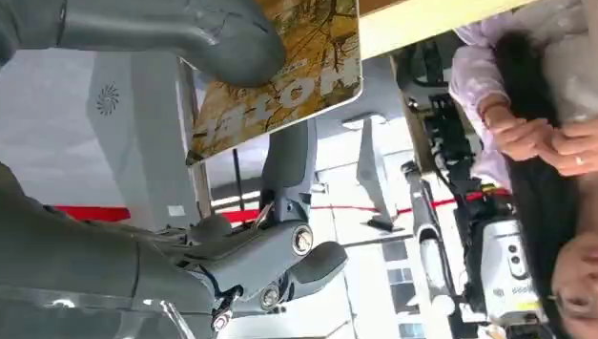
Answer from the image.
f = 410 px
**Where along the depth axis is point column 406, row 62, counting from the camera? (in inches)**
Close to 39.6 in.

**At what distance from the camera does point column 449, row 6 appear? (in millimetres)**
Estimated at 510 mm.

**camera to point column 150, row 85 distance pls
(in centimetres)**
Somewhere near 116.1 cm.

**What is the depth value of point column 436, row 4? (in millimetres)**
Somewhere near 500 mm.

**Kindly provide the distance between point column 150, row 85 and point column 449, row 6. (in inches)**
I'd say 35.3 in.

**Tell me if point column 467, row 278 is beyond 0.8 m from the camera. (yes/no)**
Yes.

